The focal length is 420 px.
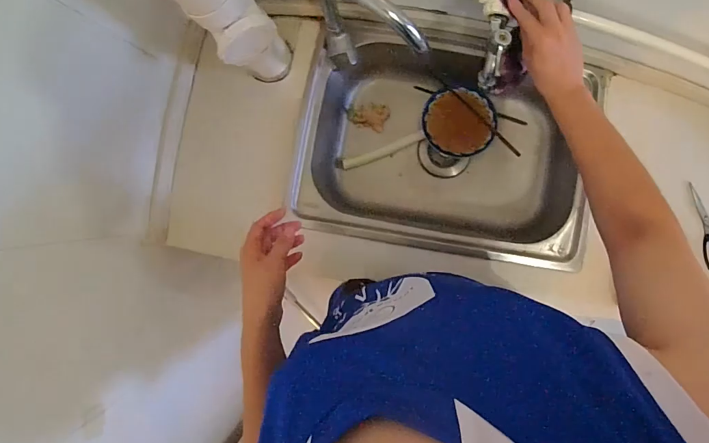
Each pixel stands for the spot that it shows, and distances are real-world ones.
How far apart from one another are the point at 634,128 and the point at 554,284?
33.3cm

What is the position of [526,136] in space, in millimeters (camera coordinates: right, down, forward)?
(356, -180, 809)

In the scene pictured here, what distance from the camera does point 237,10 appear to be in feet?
1.600

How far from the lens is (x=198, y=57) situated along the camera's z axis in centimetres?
75.4

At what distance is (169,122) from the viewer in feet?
2.433

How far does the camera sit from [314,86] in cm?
72.8

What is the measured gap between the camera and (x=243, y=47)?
0.539 m

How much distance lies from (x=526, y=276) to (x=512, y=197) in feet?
0.638

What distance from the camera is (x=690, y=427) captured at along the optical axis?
0.138 metres

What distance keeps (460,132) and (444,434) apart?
0.702 metres

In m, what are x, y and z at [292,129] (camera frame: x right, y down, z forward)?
(-0.113, -0.163, 0.738)

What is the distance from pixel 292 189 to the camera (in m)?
0.734

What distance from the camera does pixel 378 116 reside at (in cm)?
86.8

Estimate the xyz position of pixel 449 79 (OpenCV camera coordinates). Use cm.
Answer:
(18.4, -28.6, 78.8)

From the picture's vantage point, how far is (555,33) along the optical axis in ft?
1.358

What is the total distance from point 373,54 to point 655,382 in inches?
29.76
